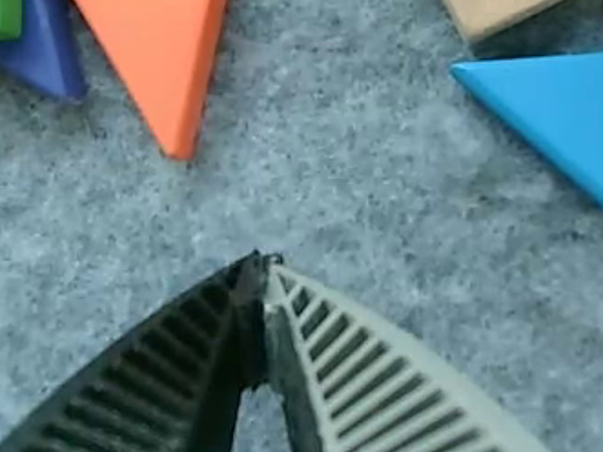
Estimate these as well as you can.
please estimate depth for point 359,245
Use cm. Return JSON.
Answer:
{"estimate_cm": 12.8}
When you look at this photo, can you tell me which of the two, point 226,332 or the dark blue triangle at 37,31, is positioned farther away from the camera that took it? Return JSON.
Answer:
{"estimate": "dark blue triangle at 37,31"}
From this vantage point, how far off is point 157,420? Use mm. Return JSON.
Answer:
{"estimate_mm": 93}
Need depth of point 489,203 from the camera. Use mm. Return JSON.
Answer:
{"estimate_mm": 124}
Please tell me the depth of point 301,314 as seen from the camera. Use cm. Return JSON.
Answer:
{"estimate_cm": 10.8}
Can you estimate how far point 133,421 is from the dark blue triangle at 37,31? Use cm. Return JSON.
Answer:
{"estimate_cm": 6.9}
